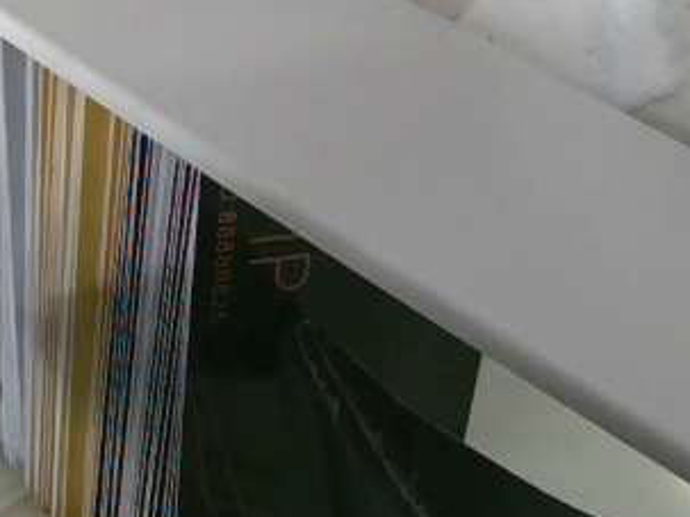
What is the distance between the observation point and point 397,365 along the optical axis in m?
0.144

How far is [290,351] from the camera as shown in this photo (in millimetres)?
140

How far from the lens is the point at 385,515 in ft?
0.270

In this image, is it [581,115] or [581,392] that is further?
[581,115]

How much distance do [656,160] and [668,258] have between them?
0.101ft

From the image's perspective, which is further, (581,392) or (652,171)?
(652,171)

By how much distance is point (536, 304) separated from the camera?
0.302 feet

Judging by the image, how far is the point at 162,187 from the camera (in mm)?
122

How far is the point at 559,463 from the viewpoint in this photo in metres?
0.160

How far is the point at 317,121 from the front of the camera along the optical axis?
10.5cm

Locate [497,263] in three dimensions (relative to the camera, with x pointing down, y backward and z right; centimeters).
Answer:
(0.0, -9.6, 1.4)

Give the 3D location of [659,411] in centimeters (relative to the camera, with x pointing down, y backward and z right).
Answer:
(1.2, -8.6, 2.5)

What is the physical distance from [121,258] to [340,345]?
3.2 cm

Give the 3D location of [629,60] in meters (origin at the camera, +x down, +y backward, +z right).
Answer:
(-0.029, -0.151, 0.041)

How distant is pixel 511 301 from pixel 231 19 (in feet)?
0.177

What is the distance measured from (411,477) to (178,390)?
0.167 ft

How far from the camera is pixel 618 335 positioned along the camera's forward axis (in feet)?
0.307

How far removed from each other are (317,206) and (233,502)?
6.8 cm

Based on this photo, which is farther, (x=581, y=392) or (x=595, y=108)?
(x=595, y=108)

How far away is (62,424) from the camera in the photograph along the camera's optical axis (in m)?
0.147

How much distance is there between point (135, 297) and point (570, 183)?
57 millimetres
